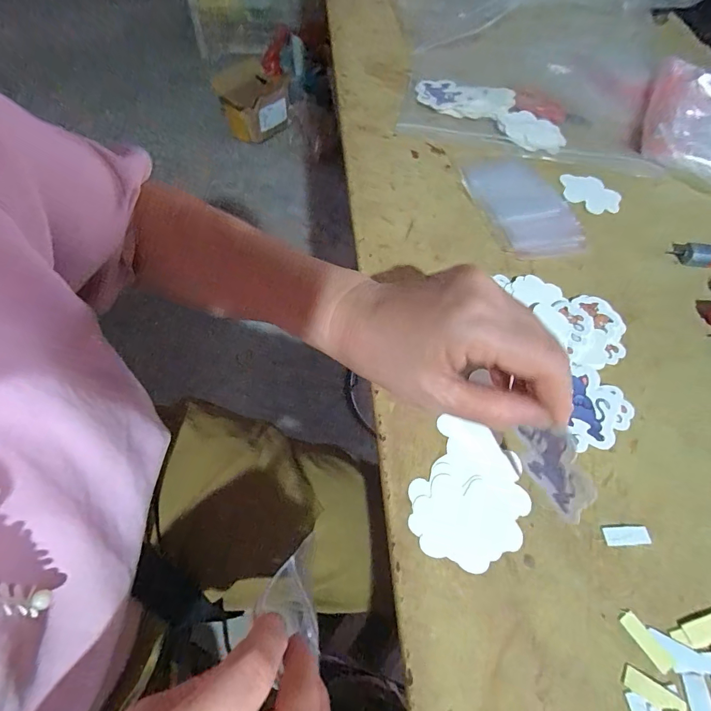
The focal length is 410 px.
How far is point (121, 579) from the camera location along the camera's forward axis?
0.874ft

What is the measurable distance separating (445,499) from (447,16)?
0.632 meters

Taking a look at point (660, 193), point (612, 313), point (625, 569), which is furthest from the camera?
point (660, 193)

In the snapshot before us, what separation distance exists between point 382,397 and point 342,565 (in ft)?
0.443

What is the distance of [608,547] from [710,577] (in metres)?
0.059

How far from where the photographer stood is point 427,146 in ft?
1.441

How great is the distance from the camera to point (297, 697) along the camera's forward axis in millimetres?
170

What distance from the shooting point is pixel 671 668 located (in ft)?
0.707

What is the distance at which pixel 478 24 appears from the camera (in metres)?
0.531

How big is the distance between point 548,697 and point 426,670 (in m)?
0.063

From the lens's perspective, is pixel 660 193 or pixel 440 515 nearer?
pixel 440 515

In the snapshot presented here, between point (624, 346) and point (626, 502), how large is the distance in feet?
0.410

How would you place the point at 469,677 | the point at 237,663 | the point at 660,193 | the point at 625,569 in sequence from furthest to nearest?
the point at 660,193
the point at 625,569
the point at 469,677
the point at 237,663

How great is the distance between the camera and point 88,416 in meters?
0.248

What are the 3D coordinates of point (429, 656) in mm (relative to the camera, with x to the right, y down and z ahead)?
(39, 160, 216)

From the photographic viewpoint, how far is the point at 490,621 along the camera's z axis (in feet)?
0.735

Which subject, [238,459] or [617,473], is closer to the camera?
[617,473]

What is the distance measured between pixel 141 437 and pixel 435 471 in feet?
0.691

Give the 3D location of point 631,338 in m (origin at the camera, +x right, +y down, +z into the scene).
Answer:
(0.223, -0.014, 0.329)

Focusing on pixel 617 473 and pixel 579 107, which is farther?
pixel 579 107

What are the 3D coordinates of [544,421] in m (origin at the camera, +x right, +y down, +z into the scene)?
(0.092, 0.032, 0.197)

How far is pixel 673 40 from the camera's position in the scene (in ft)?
2.137

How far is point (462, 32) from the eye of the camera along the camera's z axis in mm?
540
